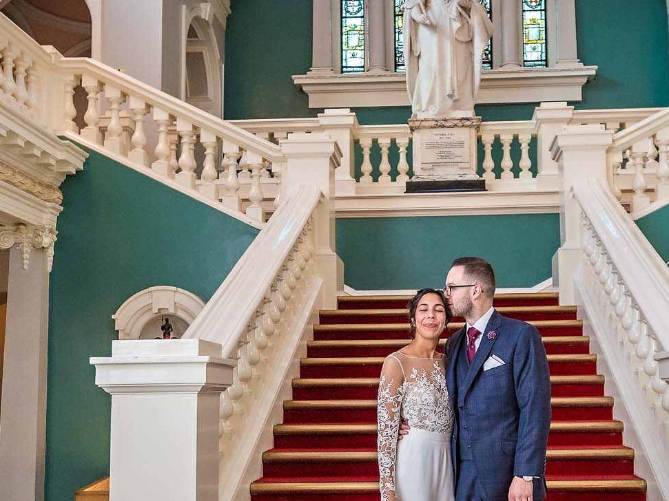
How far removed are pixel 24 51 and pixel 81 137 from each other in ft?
2.81

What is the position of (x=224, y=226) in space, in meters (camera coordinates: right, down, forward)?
(-0.99, -0.20, 7.33)

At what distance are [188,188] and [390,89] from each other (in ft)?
17.8

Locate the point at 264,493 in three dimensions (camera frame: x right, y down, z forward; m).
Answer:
(-0.37, 1.32, 4.16)

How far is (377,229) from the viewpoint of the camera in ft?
26.0

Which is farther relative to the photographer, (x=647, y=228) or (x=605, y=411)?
(x=647, y=228)

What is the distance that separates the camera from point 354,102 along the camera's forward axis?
12.0m

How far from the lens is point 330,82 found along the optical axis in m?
12.1

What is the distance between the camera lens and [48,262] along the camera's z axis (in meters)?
7.58

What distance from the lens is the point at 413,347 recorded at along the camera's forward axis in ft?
9.67

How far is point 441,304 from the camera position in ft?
9.65

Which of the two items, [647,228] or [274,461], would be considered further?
[647,228]

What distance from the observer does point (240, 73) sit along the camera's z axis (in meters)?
12.7

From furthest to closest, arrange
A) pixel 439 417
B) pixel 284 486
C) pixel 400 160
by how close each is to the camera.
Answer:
1. pixel 400 160
2. pixel 284 486
3. pixel 439 417

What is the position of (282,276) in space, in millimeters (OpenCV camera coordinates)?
(-334, 180, 5260)

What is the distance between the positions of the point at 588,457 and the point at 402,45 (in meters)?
9.27

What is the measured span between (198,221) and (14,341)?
199cm

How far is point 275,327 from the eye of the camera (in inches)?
199

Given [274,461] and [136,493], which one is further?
[274,461]

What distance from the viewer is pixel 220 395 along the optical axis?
383 cm

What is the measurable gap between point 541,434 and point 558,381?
231 cm

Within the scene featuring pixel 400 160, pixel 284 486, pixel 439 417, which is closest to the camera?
pixel 439 417

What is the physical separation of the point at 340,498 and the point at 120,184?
4.42 metres
